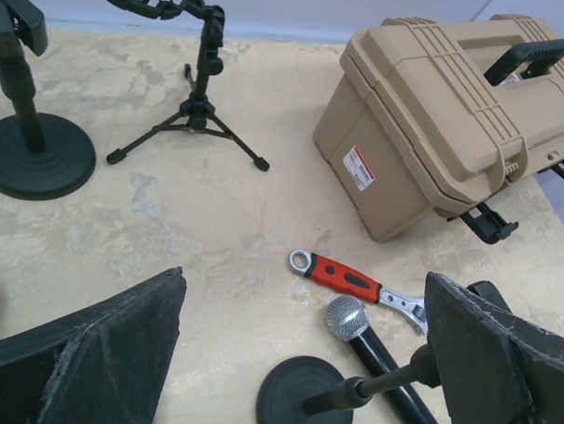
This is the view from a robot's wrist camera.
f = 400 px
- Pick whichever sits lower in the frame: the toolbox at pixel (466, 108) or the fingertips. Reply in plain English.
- The fingertips are lower in the frame.
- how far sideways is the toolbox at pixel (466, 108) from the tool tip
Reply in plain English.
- I'd say 167 mm to the right.
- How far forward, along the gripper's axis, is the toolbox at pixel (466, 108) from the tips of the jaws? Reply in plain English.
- Roughly 306 mm ahead of the tips.
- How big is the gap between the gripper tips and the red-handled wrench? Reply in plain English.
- Close to 367 mm.
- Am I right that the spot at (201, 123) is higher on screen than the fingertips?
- Yes.
